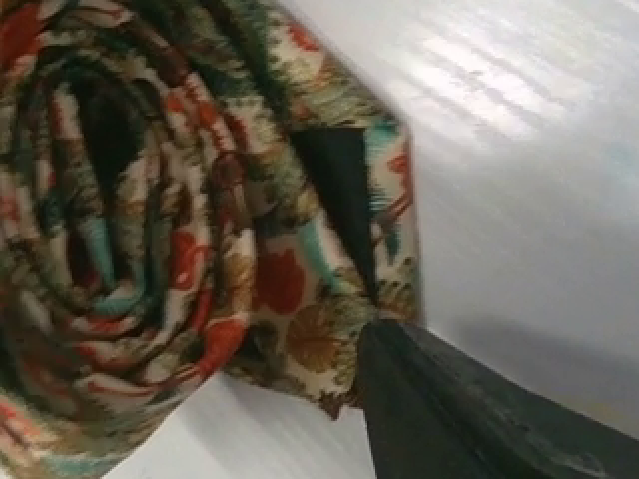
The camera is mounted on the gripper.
### How much farther from the viewer is the coil at [136, 190] than the spot at [432, 404] (cm)? Just the number.
4.7

### Can you tell if the spot at [486, 398] is more than 7 centimeters away from the camera?
Yes.

### Depth estimate for the spot at [196, 412], please. Answer in cm. Just the number.
22.0

### Measure the spot at [196, 412] to the coil at [136, 190], straight line. Answer in cm. Just the number.
8.0

### For this image, is the spot at [154, 456] less than 50 centimeters away from the camera?
Yes.

### what is distance between the spot at [194, 158] and the spot at [424, 30]
Answer in cm. Just the number.
4.8

### Now find how far the spot at [486, 398] is from the spot at [624, 372]. Answer in cm. Just the number.
5.4

